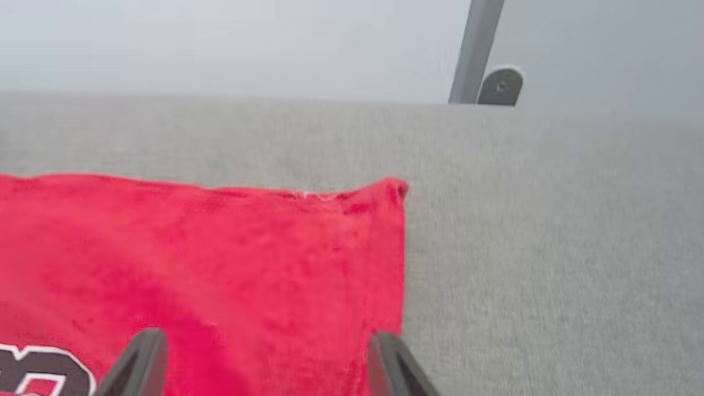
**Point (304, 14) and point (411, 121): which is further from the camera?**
Point (304, 14).

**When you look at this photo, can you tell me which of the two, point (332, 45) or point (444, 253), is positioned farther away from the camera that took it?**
Point (332, 45).

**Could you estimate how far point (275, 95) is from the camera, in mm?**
636 mm.

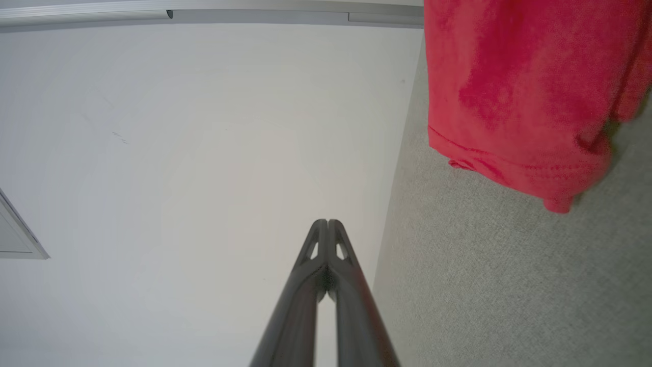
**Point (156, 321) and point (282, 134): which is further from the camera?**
Point (156, 321).

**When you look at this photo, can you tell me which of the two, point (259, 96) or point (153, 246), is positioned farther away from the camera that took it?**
Point (153, 246).

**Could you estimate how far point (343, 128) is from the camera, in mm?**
607 mm.

